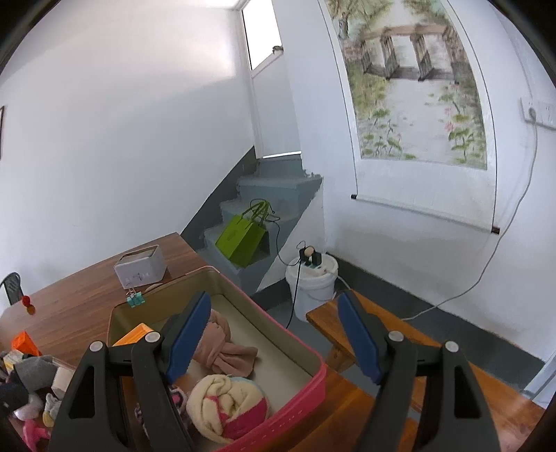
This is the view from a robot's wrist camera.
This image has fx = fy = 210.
Looking through the camera, the spot at (225, 265) is about 1.4 m away.
Seen from the camera, the spot at (191, 177) lies at a depth of 1.7 m.
The distance between the lens and the spot at (163, 298) is 0.3 m.
From the lens, the spot at (150, 74) is about 1.2 m away.
The spot at (269, 68) appears at a camera distance of 1.4 m.
Of the spot at (235, 142) and the spot at (247, 380), the camera is farther from the spot at (235, 142).
